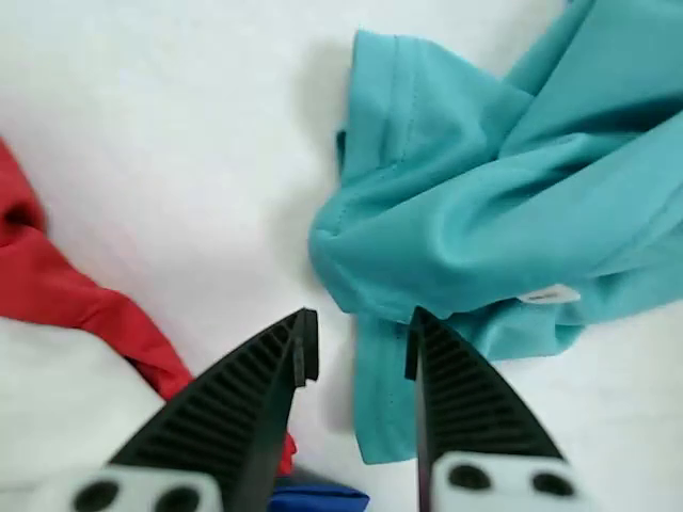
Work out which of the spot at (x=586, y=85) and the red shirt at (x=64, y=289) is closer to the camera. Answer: The spot at (x=586, y=85), it seems.
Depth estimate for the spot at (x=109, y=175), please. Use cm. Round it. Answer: Estimated at 19 cm.
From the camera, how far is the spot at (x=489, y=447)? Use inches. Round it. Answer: It's about 3 in away.
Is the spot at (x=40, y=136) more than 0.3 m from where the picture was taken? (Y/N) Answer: N
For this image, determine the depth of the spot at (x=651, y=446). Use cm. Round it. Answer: The camera is 20 cm from the spot at (x=651, y=446).
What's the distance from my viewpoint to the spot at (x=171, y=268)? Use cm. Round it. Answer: I'd say 20 cm.
